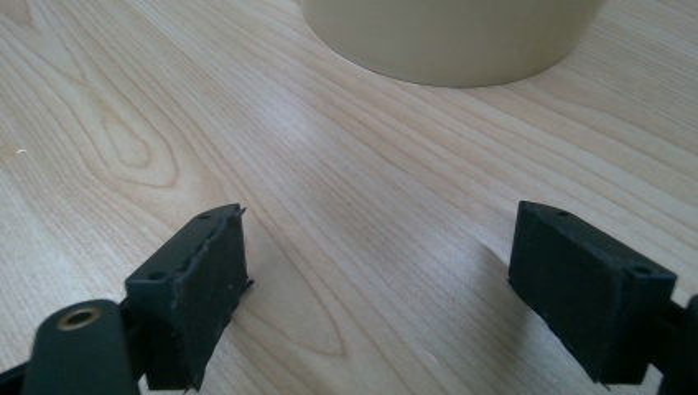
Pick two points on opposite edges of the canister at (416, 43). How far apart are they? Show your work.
Physical span ≈ 10.1 cm
Endpoints: (325, 43), (577, 43)
Apparent span = 577 - 325 = 252 px
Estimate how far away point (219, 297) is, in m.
0.073
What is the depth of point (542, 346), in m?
0.093
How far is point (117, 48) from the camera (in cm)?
15.0
